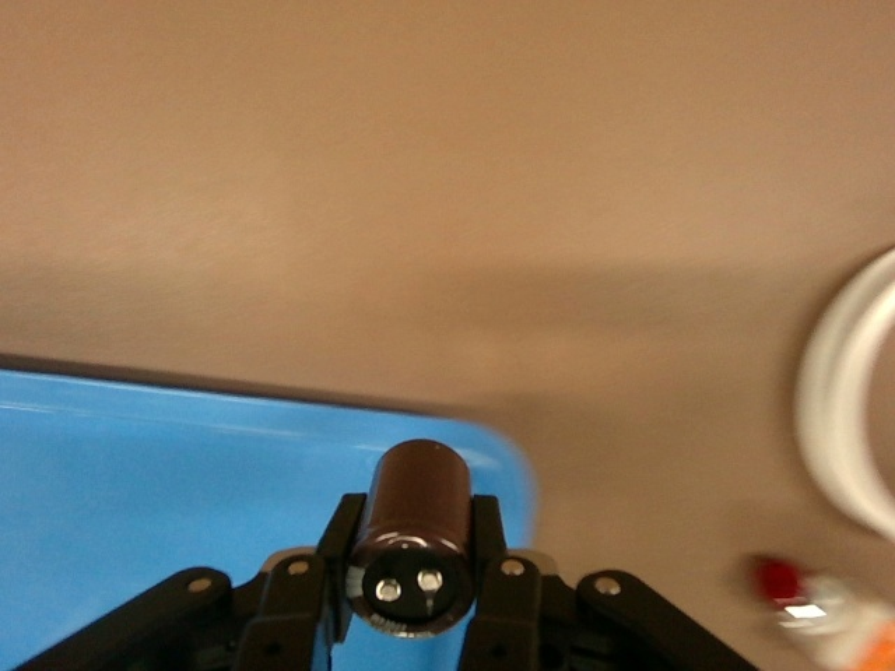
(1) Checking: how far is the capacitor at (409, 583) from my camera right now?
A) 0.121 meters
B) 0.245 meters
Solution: A
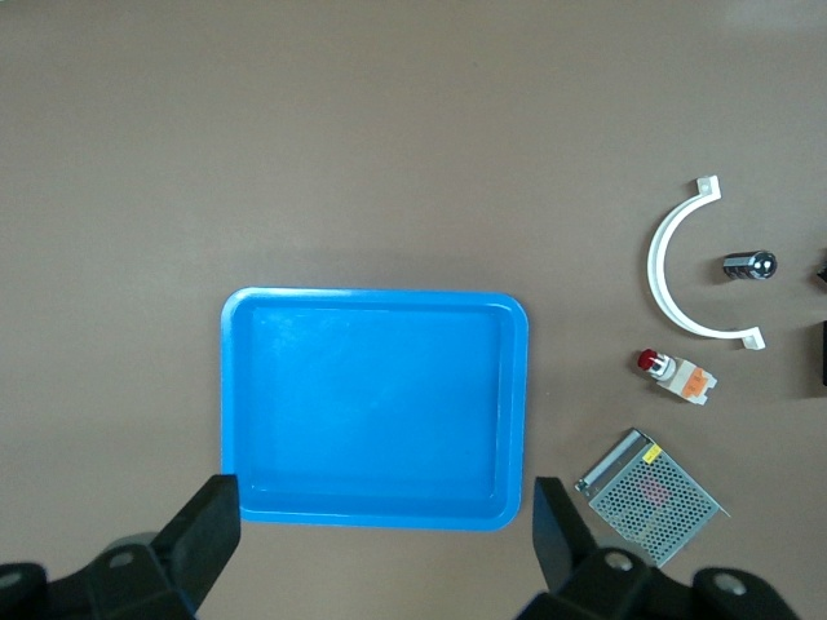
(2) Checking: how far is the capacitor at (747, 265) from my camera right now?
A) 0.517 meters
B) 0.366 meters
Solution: A
